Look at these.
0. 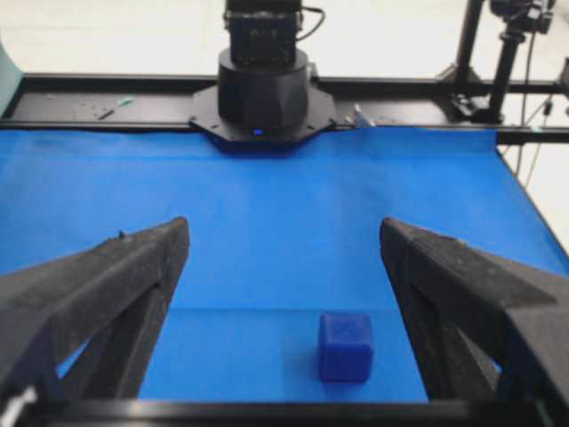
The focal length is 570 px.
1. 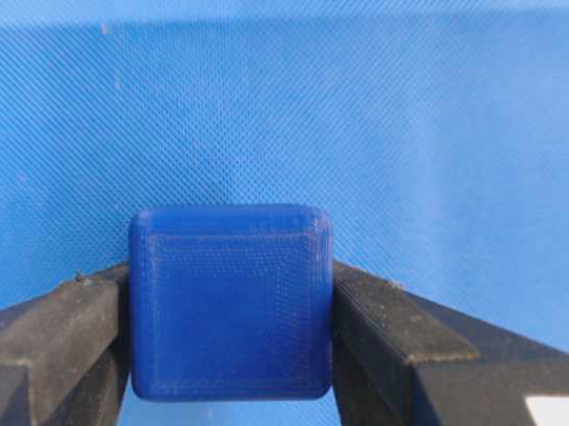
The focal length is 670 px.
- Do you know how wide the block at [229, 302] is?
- 1.5in
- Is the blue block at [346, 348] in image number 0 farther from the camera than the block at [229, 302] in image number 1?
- yes
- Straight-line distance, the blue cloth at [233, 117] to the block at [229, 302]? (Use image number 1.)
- 2.7in
